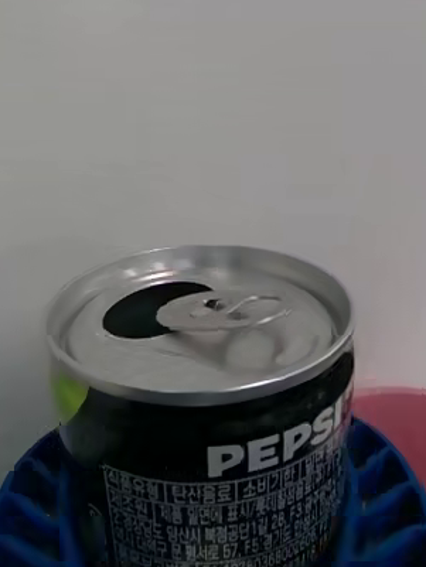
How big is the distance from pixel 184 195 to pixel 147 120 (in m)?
0.030

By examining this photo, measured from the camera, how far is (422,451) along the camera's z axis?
1.153 feet

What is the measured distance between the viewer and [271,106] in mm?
179

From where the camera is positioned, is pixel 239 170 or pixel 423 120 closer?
pixel 239 170

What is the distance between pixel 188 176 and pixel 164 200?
1.1cm

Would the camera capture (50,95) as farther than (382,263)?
No

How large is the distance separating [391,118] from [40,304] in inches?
6.15

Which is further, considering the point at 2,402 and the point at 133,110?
the point at 2,402

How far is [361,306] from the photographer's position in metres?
0.284

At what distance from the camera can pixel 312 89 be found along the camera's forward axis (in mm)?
187

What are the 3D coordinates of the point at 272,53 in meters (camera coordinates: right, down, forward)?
(0.018, -0.072, 0.169)

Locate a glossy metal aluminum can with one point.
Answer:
(213, 416)

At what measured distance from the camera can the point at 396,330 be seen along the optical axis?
0.327 m

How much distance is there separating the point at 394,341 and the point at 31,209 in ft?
0.815

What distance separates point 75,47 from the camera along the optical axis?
0.131 meters

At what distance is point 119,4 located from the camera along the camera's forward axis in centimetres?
13.2

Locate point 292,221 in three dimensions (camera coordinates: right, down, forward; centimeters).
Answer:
(3.1, -2.4, 21.6)

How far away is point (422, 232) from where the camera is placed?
0.946 ft
